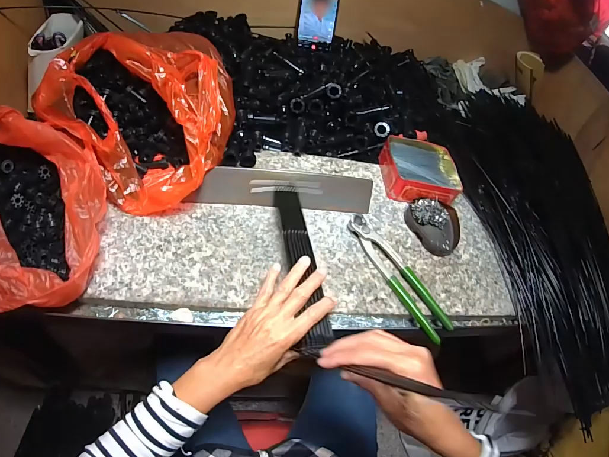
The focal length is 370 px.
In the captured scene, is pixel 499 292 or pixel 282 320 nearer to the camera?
pixel 282 320

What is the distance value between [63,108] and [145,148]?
0.460 feet

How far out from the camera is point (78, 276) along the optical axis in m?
0.34

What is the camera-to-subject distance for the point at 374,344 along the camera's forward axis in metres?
0.29

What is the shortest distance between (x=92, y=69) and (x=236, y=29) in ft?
0.94

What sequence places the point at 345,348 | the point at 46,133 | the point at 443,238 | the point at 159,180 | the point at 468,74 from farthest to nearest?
the point at 468,74 → the point at 443,238 → the point at 159,180 → the point at 46,133 → the point at 345,348

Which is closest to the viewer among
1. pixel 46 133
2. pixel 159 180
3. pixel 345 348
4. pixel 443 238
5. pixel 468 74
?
pixel 345 348

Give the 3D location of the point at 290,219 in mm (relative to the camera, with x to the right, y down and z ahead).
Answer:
(-18, -11, 453)

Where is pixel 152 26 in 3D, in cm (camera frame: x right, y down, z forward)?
(-28.9, -42.2, 61.2)

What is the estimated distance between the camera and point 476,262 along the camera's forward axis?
0.53 meters

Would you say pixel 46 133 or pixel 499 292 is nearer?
pixel 46 133

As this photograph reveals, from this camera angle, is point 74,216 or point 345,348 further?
point 74,216

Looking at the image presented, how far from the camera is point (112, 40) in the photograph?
1.373ft

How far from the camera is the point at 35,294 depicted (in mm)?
319

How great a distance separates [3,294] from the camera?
0.30 meters

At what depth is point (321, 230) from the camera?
1.621ft

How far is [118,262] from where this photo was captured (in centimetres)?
40.0

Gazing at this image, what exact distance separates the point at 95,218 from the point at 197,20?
1.449 feet

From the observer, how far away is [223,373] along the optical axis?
0.34 meters

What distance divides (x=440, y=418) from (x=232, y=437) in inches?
14.81

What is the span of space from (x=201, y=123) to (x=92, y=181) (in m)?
0.15

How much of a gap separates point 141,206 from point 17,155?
8.28 inches

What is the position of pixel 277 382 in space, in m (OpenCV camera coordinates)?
(-0.072, 0.455, 1.006)
